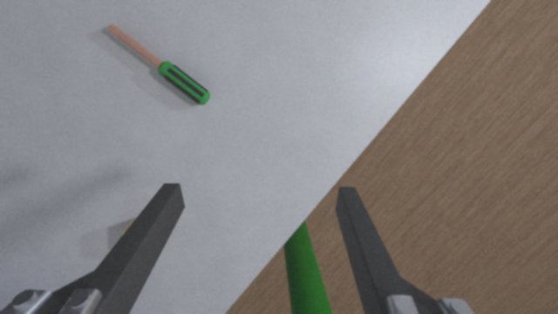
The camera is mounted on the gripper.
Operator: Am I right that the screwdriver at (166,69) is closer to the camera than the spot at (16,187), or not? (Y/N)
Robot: Y
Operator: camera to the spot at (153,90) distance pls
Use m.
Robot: 0.283 meters
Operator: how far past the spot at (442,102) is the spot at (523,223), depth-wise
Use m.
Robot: 0.249 meters
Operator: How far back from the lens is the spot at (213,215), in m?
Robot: 0.335 meters
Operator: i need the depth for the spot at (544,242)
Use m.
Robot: 1.516 meters
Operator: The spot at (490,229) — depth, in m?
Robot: 1.462 meters
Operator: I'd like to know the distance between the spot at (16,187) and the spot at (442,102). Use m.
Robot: 1.497 meters
